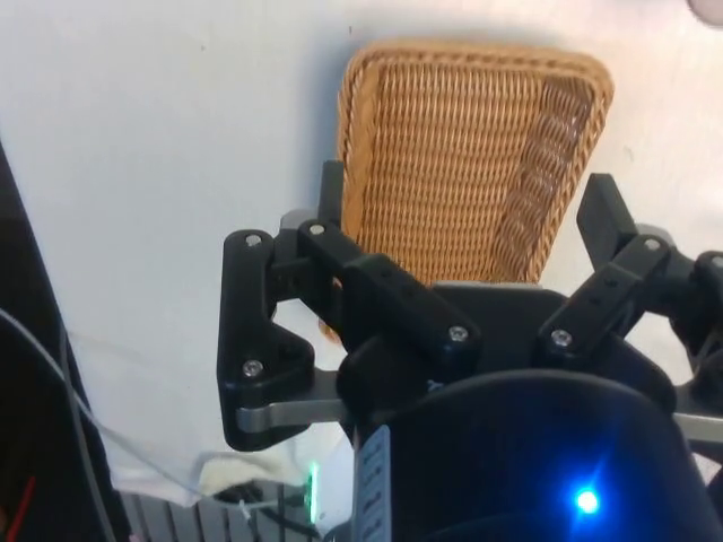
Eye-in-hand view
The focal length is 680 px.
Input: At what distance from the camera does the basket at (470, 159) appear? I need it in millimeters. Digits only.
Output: 579
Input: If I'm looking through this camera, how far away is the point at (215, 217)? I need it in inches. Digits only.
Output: 25.0
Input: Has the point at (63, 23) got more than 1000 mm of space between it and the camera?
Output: no
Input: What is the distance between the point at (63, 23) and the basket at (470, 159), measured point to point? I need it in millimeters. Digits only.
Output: 331
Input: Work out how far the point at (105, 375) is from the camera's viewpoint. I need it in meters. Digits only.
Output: 0.785
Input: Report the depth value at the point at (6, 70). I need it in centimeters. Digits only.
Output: 53.9
